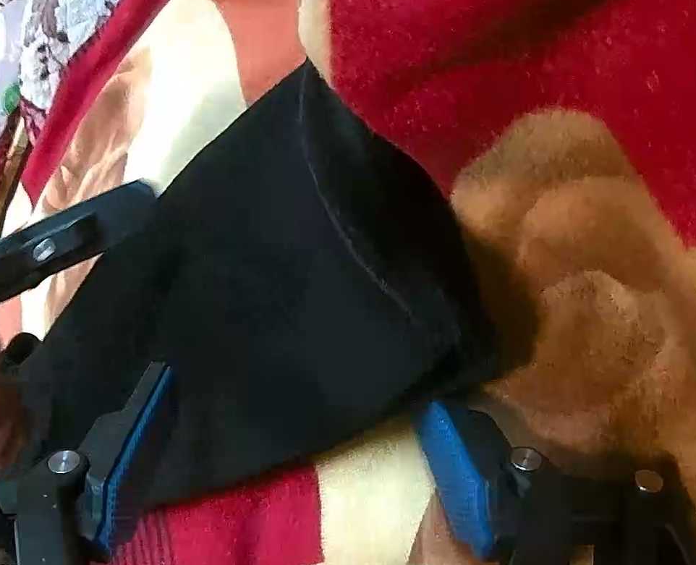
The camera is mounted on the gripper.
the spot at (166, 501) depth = 15.7 cm
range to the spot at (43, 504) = 5.6 cm
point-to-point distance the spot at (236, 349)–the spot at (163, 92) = 18.2 cm
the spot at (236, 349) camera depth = 13.3 cm
